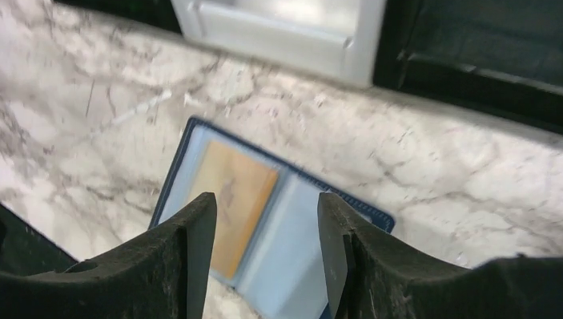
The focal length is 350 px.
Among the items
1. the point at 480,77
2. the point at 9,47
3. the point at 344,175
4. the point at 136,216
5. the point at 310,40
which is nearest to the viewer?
the point at 480,77

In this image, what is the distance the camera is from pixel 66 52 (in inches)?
11.70

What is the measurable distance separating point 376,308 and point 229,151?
184 millimetres

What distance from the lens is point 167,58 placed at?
0.863ft

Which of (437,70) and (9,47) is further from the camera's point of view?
(9,47)

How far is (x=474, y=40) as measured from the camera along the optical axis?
19.1cm

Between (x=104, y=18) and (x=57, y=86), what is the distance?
0.077m

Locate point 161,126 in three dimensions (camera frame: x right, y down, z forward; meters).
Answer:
(-0.093, -0.026, 0.269)

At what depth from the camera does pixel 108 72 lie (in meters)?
0.283

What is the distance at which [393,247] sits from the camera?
0.087 meters

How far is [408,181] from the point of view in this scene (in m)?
0.211

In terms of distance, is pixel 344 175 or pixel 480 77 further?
pixel 344 175

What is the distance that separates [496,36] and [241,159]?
6.60 inches

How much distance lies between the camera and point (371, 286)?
0.071m

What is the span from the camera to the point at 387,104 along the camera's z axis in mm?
212

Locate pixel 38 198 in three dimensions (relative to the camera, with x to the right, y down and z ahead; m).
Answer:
(-0.225, 0.036, 0.320)

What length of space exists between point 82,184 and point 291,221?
19.5 centimetres

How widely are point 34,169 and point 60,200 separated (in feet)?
0.135

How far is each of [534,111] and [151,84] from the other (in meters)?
0.247

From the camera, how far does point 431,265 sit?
0.072 metres

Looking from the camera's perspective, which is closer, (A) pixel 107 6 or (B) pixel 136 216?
(A) pixel 107 6

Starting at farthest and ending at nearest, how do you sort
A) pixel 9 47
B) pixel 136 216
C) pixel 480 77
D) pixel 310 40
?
pixel 9 47 → pixel 136 216 → pixel 310 40 → pixel 480 77

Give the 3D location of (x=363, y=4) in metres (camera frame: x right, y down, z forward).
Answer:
(0.036, -0.068, 0.150)
